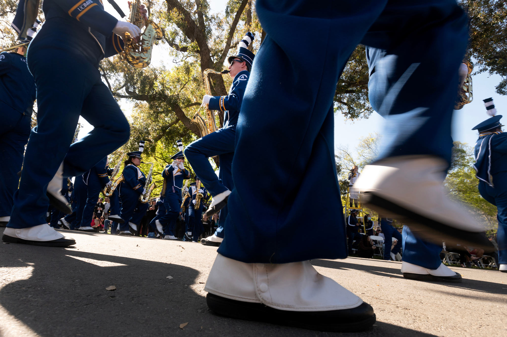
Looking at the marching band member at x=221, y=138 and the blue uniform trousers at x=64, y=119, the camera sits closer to the blue uniform trousers.
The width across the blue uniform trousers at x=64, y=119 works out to 0.5 m.
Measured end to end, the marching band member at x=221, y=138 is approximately 1.8 m.
